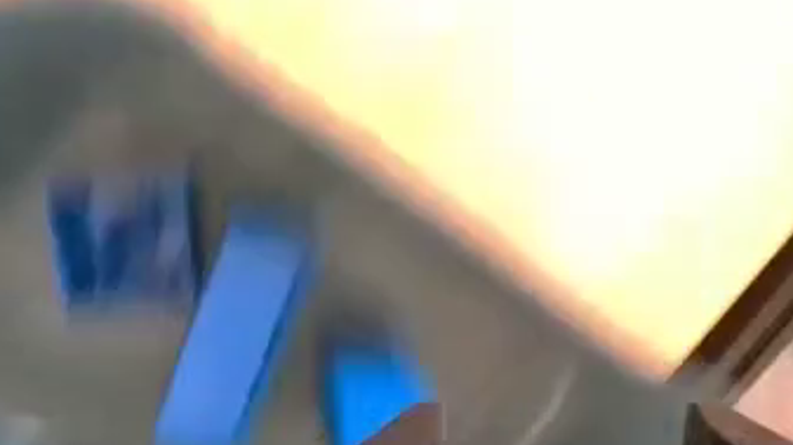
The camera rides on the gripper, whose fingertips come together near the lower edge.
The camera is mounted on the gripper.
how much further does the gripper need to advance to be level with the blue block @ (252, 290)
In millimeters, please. About 91 mm.
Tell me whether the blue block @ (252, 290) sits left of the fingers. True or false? True.
